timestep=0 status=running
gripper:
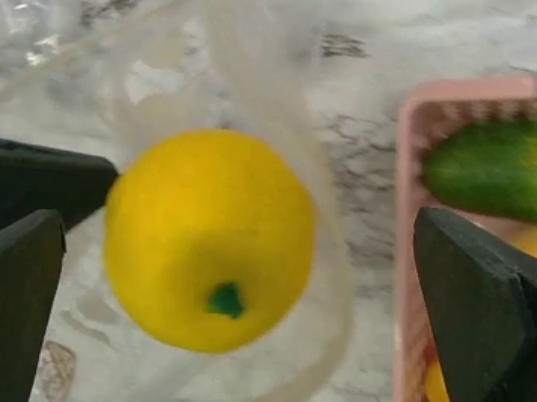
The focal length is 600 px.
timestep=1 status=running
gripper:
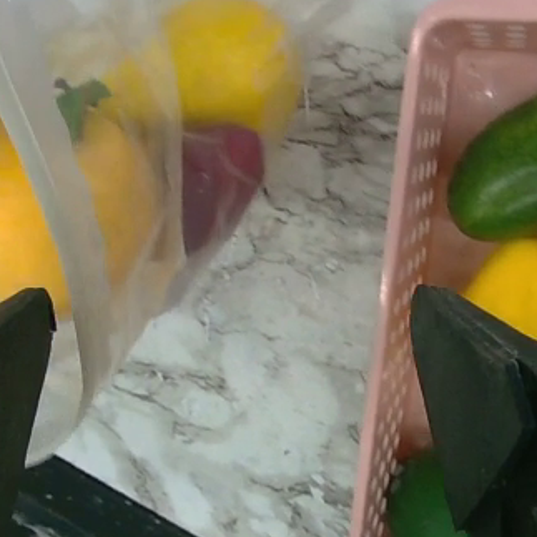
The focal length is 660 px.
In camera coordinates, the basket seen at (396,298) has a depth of 28.7 centimetres.
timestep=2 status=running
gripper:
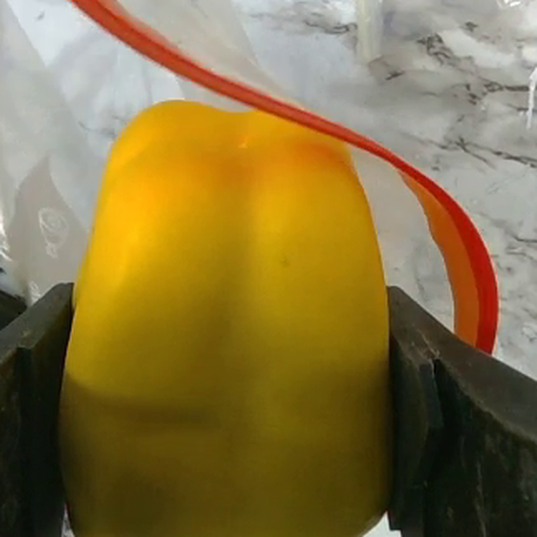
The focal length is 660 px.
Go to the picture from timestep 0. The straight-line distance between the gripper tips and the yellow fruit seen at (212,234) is 4.4 centimetres.
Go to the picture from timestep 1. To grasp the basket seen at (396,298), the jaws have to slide right.
